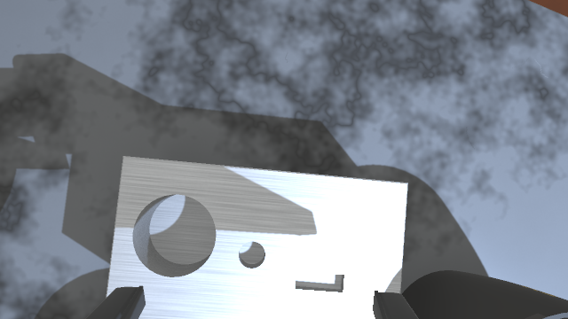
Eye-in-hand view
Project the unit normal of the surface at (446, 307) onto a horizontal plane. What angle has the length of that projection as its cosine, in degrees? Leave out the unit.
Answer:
3
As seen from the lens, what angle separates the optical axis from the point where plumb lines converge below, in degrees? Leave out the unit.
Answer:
5
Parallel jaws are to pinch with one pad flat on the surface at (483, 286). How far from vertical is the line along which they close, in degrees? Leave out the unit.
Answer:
87
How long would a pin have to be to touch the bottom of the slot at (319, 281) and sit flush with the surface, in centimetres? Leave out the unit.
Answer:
0.4
